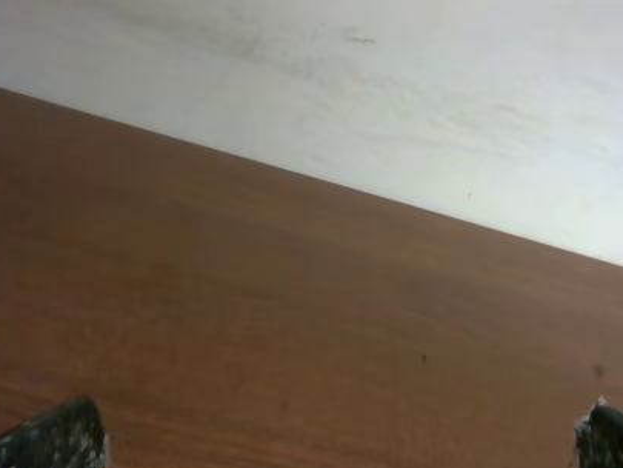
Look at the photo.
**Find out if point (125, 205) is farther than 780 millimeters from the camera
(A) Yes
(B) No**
(B)

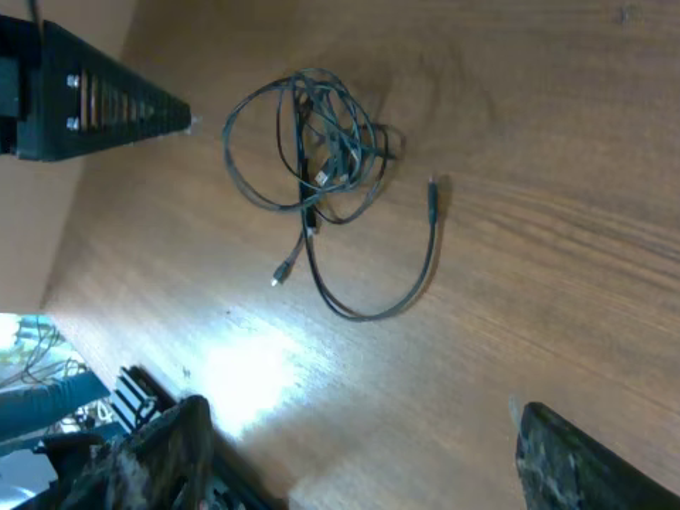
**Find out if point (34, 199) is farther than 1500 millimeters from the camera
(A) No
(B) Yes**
(A)

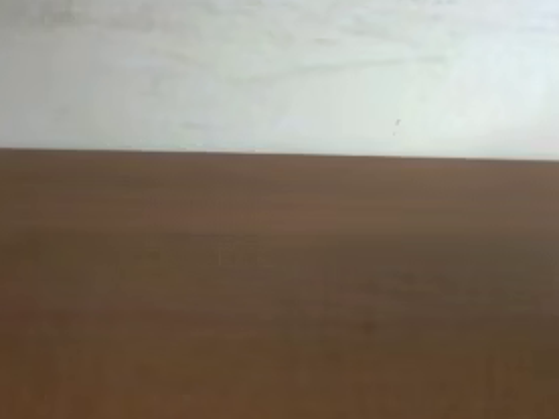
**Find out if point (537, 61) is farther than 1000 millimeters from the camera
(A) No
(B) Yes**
(A)

